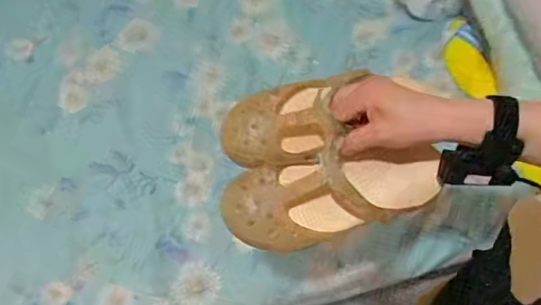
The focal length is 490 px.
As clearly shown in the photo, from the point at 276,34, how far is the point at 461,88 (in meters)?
0.433

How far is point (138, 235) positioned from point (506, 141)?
75.3cm

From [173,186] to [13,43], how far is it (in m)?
0.536

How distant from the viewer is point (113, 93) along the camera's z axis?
3.541 ft

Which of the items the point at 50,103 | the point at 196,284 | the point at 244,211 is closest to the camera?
the point at 244,211

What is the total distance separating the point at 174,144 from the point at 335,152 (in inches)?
24.14

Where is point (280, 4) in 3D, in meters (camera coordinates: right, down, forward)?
(0.023, -0.351, 1.173)

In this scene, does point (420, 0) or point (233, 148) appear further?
point (420, 0)

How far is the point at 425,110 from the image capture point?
46.1 cm

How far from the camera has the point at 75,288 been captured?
0.968 metres

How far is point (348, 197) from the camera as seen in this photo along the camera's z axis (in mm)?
496

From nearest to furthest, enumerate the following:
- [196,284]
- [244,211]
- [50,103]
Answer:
1. [244,211]
2. [196,284]
3. [50,103]

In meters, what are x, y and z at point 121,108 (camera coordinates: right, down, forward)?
(-0.322, -0.094, 1.070)

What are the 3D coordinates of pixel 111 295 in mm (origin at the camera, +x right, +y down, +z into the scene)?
(-309, 279, 961)

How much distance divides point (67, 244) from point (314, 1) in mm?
772

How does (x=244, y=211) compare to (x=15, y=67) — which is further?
(x=15, y=67)

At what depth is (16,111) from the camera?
108.0cm

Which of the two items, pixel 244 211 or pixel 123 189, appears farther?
pixel 123 189

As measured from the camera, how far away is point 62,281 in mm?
986

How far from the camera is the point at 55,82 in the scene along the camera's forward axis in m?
1.087

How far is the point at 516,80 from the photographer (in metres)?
0.964

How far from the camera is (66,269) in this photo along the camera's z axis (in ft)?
3.254

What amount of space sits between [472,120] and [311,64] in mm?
665
